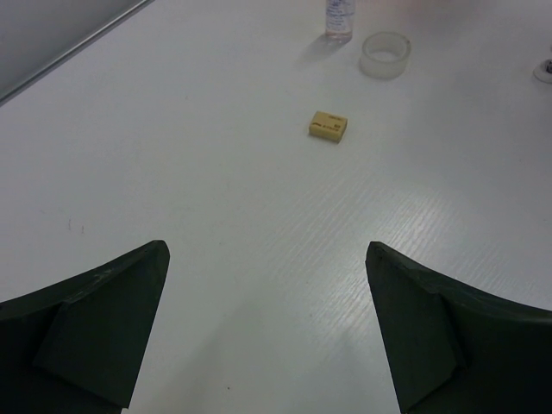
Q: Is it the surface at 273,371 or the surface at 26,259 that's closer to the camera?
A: surface at 273,371
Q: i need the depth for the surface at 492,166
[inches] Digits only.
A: 11.6
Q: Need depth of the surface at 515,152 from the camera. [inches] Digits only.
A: 11.8
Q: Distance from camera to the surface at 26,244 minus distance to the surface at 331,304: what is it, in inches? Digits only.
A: 2.2
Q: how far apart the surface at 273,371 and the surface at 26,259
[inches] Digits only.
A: 9.8
